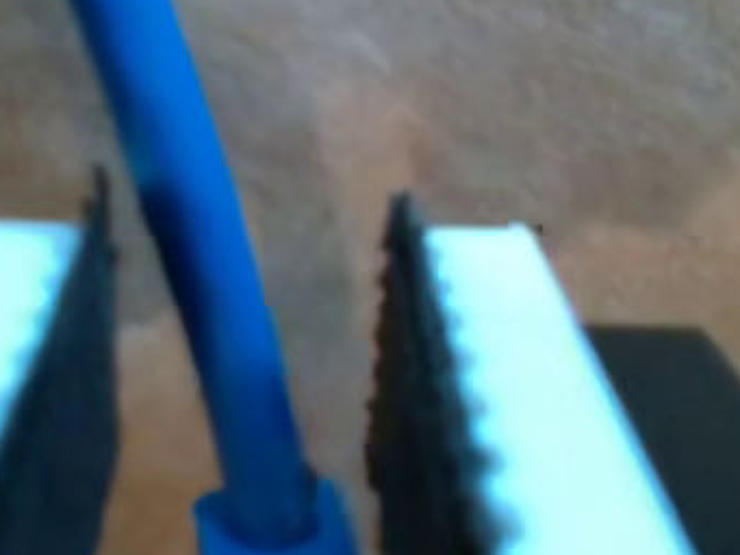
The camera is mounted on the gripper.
distance camera to the surface at x=686, y=256	10.5 cm
estimated depth of the surface at x=443, y=139	10.0 cm
d(the surface at x=426, y=133, the surface at x=81, y=178)	2.6 cm
the surface at x=643, y=313 camera range	10.7 cm
direct distance the surface at x=532, y=178–the surface at x=643, y=313	1.5 cm
distance from camera to the surface at x=563, y=133	10.1 cm
estimated depth of the surface at x=532, y=178	10.2 cm
